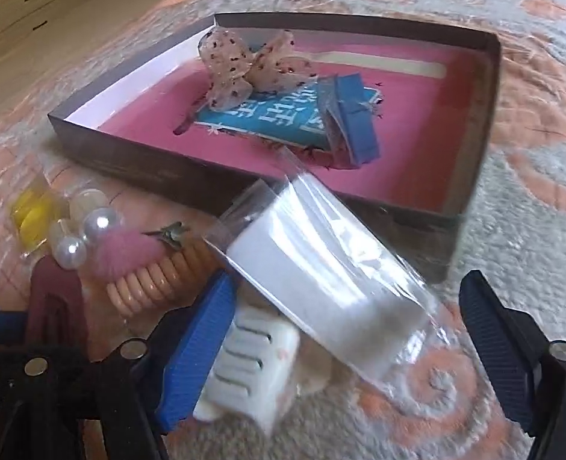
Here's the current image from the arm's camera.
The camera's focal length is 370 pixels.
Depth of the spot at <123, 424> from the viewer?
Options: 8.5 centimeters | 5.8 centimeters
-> 5.8 centimeters
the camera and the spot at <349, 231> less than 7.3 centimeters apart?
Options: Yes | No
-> No
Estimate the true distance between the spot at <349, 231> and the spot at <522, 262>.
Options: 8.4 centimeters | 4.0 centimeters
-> 8.4 centimeters
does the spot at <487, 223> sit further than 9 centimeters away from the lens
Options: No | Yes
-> Yes
